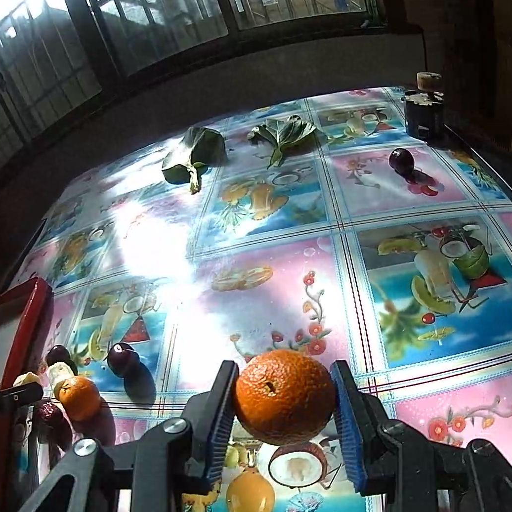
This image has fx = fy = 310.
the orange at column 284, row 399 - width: 35 mm
